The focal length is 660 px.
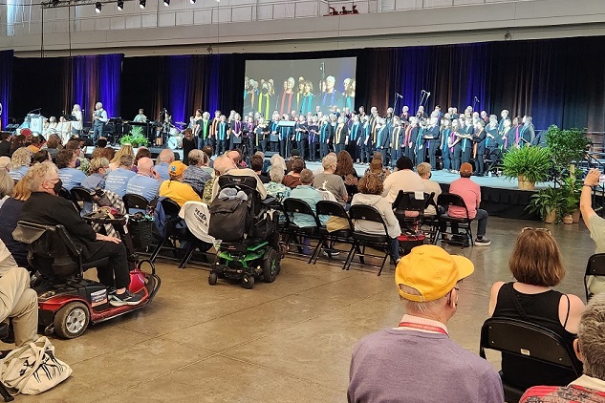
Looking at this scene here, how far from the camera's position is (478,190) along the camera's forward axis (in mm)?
8511

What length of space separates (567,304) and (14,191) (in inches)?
142

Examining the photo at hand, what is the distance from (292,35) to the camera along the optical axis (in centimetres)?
1956

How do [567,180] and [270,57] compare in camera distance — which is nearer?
[567,180]

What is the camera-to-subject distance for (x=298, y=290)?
594 cm

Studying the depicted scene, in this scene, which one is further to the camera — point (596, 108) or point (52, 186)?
point (596, 108)

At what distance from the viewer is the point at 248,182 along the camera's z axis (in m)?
5.95

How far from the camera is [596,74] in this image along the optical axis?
15673 millimetres

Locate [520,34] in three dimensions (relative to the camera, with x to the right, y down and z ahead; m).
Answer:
(5.44, -4.17, 16.51)

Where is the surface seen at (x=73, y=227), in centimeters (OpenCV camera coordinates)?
(-147, 17, 424)

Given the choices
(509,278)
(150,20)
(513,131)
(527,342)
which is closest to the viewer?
(527,342)

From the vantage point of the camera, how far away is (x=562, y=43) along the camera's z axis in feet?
52.1

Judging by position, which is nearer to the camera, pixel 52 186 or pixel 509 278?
pixel 52 186

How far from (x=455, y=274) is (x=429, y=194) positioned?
21.3 ft

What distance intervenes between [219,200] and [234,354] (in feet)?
6.36

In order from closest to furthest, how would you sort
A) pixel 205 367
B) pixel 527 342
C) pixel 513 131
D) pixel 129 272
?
pixel 527 342 < pixel 205 367 < pixel 129 272 < pixel 513 131

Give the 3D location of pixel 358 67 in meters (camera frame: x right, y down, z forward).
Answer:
(1.64, -3.91, 19.24)

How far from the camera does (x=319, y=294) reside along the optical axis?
19.2 ft

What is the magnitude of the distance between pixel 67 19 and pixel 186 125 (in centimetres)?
686

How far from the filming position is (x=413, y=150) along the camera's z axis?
55.2 feet

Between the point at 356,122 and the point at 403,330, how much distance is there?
16.3 meters

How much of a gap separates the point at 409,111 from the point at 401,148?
2377mm

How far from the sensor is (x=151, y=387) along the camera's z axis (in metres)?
3.65
